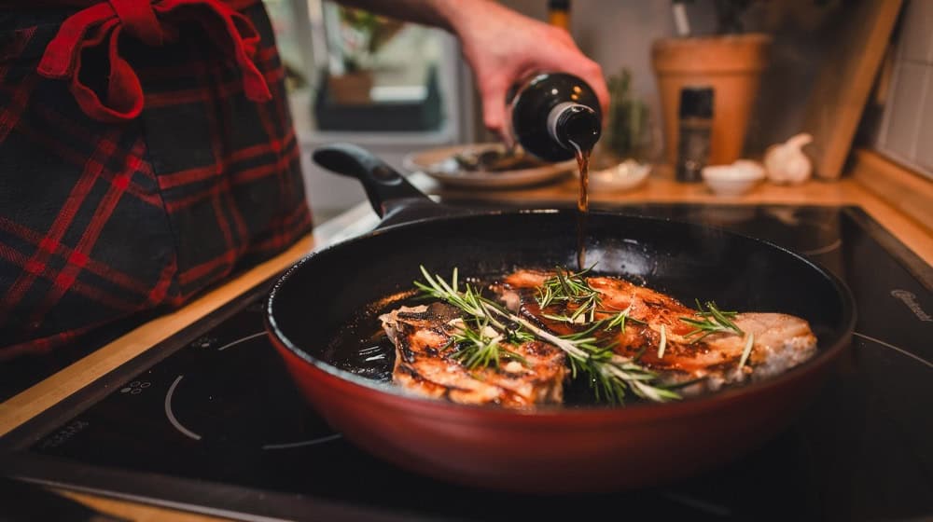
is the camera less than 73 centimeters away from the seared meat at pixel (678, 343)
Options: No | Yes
Yes
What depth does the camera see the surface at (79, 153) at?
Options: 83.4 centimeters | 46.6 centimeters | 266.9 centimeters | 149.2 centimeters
46.6 centimeters
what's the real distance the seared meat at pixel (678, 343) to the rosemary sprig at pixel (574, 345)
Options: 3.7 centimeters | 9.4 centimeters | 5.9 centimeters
5.9 centimeters
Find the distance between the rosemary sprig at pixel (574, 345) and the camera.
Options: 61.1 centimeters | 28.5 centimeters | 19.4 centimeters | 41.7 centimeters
41.7 centimeters
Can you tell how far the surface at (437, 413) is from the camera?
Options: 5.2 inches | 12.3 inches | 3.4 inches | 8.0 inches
12.3 inches
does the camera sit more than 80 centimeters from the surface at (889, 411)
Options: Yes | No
No
